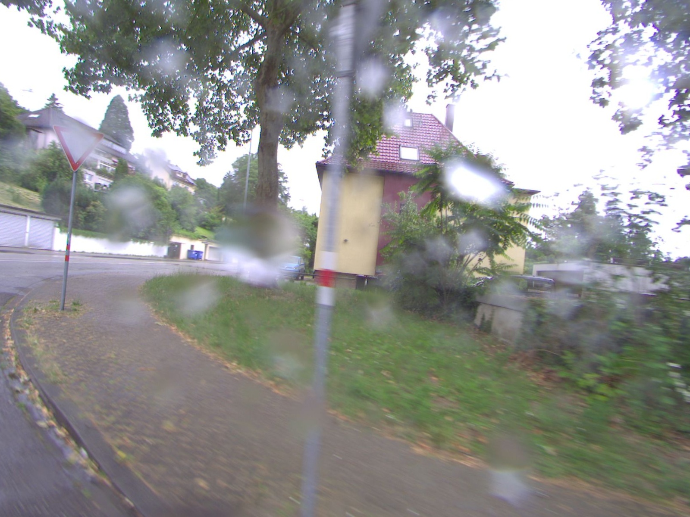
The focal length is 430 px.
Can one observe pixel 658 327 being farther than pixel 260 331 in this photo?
No

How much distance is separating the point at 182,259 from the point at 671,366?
5479 cm

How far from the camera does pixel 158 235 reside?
153 feet

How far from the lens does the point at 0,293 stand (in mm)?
8636

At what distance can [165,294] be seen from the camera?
33.7 feet

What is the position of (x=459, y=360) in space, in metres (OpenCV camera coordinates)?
(1.70, 1.46, 6.38)

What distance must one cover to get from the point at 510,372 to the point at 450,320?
549cm

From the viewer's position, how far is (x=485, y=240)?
1315 cm

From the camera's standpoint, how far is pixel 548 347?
261 inches

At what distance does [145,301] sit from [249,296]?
7.69 ft

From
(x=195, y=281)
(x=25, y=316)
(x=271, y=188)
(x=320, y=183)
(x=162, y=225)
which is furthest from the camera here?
(x=162, y=225)

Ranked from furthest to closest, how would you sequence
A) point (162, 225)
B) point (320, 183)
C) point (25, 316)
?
point (162, 225) → point (320, 183) → point (25, 316)

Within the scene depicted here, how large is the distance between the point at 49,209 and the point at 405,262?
30.1 meters

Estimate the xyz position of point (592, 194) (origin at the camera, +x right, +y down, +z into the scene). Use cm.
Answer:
(341, -85, 609)

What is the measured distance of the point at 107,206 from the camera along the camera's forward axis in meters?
36.7

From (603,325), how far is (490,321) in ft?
14.6

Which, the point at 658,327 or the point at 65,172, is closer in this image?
the point at 658,327

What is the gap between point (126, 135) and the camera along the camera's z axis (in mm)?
7763

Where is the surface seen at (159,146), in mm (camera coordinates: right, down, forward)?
(-3545, -2064, 8024)

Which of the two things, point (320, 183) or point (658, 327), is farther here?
point (320, 183)

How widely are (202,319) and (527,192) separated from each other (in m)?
8.80

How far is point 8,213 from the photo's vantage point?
2665cm

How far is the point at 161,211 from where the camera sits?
4820 centimetres
